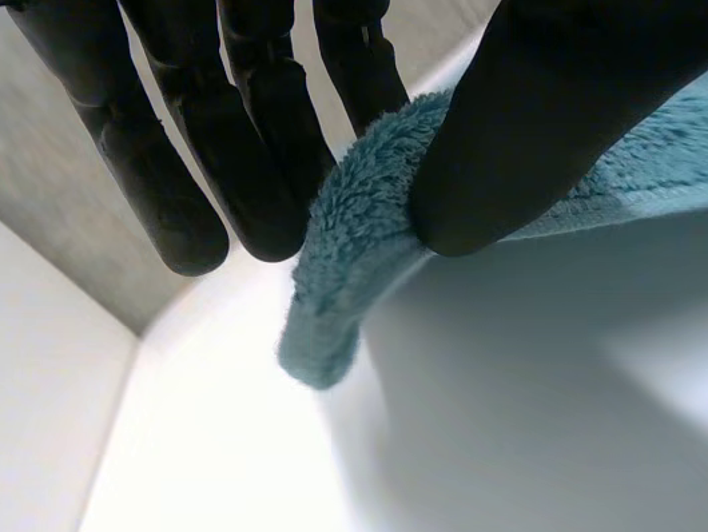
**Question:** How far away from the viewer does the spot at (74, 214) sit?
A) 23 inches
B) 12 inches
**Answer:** A

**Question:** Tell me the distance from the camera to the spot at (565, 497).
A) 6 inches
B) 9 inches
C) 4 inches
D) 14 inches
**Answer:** A

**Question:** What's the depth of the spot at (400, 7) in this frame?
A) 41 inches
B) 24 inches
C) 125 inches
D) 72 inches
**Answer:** B

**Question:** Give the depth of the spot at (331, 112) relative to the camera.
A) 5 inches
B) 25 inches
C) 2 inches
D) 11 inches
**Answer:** B

